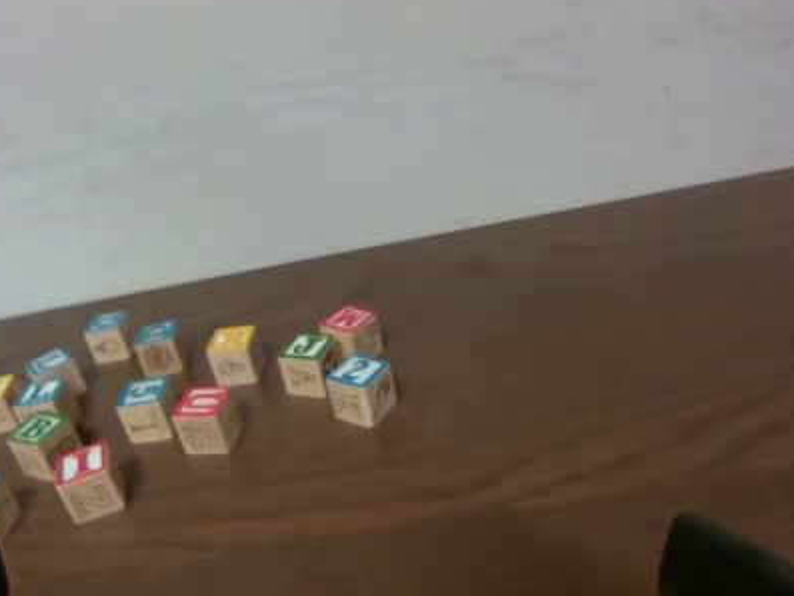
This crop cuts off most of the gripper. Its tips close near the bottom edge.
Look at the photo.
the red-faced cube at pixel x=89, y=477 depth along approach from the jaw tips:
0.218 m
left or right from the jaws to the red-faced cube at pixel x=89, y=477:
Left
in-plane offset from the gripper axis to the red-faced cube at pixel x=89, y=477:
0.127 m to the left and 0.139 m down
